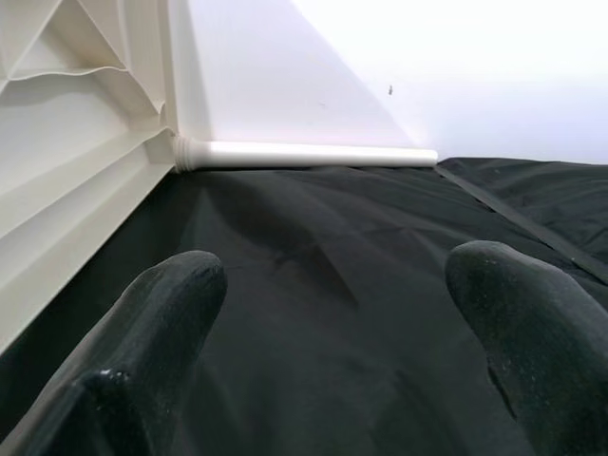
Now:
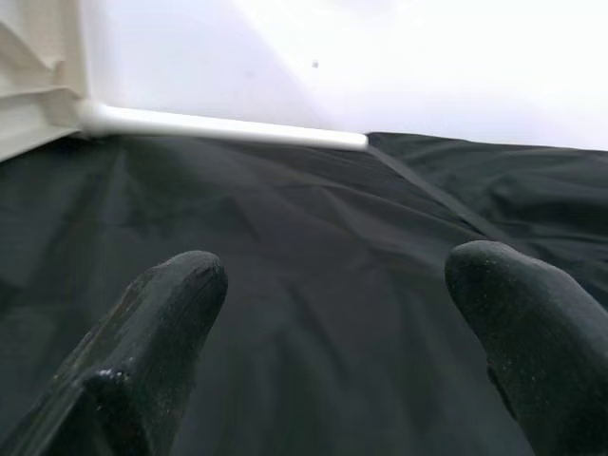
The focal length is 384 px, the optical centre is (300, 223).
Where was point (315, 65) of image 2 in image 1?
[391, 91]
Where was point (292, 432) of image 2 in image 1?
out of view
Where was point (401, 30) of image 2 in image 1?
[483, 49]
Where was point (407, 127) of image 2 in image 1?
[490, 149]
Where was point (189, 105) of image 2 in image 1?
[267, 138]
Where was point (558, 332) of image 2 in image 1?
on the gripper
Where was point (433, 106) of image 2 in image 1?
[520, 126]
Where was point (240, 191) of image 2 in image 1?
[329, 235]
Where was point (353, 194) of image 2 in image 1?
[447, 236]
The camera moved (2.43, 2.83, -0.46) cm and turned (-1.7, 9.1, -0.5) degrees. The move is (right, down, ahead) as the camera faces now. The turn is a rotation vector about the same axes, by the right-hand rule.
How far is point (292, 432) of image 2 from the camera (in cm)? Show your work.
In image 1: out of view, so can't triangulate
Depth by eye ≈ 13.0 cm
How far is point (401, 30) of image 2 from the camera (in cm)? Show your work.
In image 1: (483, 49)
Lens distortion: small
With the camera's turn undone = (483, 49) rotated by (1.7, -9.1, 0.5) degrees = (416, 47)
Disparity in y = 47 - 30 = 17 px
Pixels from centre = 47 - 223 = -176 px
Depth = (focal length × move down - pixels from centre × move ahead) / disparity = (384 × 2.83 - (-176) × (-0.46)) / 17 = (1086.72 - 80.96) / 17 = 1005.76 / 17 = 59.2 cm
